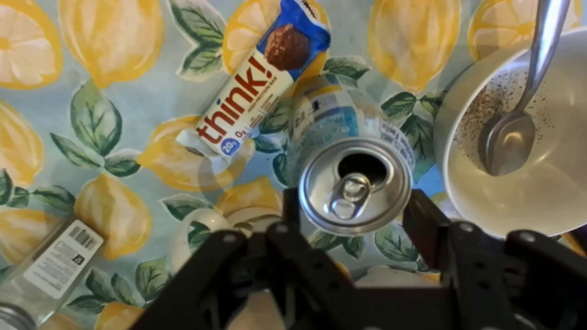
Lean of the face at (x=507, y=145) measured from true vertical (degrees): 85
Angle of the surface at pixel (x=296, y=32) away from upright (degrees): 82
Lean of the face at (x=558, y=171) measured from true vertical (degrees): 27
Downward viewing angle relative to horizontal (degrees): 65
